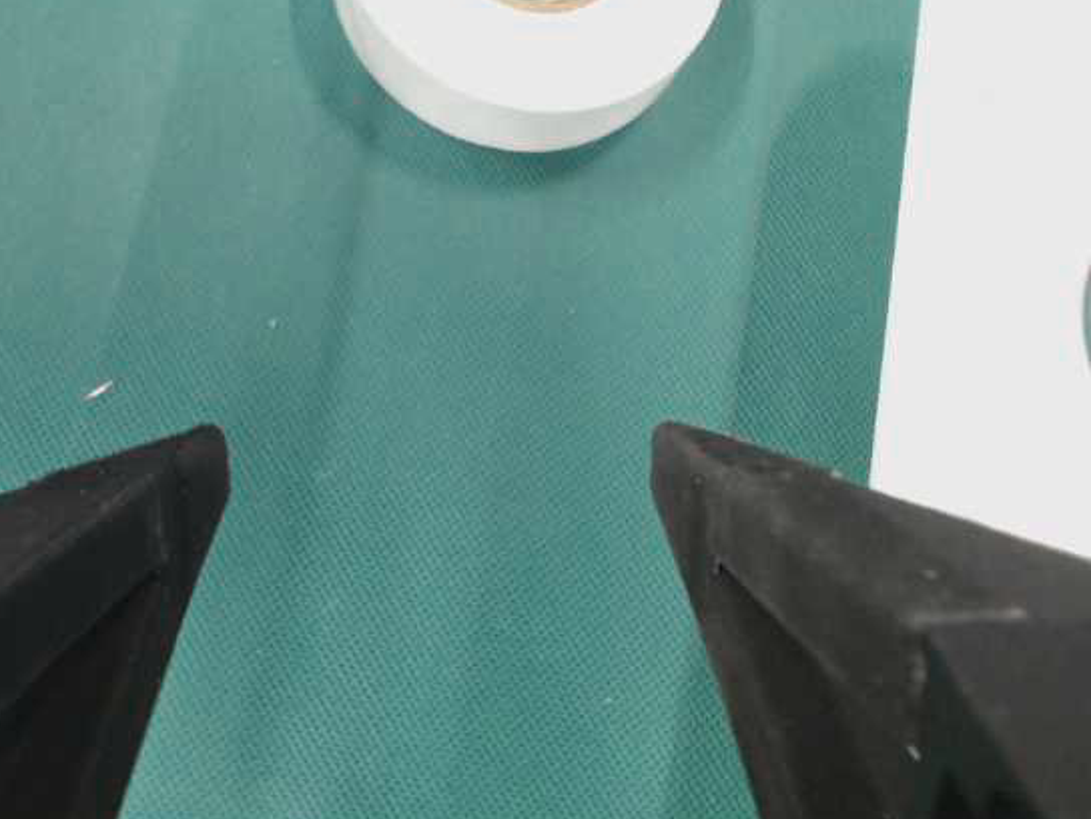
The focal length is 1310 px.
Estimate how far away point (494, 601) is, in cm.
23.7
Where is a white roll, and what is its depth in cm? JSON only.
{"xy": [504, 71], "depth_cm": 24.0}
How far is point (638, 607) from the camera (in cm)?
24.0
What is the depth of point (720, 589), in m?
0.13
